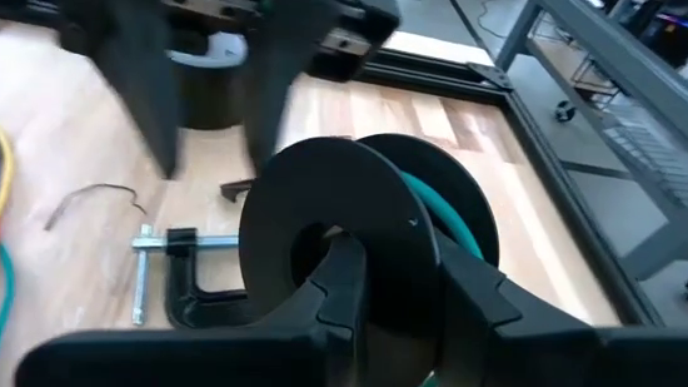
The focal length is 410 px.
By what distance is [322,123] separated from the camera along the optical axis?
46.3 cm

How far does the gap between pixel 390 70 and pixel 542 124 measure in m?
2.036

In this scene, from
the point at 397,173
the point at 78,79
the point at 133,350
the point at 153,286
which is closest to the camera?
the point at 133,350

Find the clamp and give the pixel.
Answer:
(183, 276)

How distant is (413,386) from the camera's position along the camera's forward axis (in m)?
0.093

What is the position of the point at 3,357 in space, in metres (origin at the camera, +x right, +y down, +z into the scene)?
(-0.197, 0.095, 0.239)

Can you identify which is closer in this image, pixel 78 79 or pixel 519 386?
pixel 519 386

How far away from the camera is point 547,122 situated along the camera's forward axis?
7.572ft

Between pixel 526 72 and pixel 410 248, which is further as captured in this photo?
pixel 526 72

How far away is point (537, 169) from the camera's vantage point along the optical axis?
49.8 centimetres

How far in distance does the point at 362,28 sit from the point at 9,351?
10.79 inches

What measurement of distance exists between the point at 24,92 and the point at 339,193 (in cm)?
43.3

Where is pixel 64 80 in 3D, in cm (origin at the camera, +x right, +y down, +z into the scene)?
(-28.7, -11.6, 41.2)

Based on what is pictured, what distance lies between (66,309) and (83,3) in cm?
20.8

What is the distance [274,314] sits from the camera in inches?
2.48

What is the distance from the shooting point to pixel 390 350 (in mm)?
93

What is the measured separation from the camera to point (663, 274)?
5.262 feet

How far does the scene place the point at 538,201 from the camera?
0.457 metres
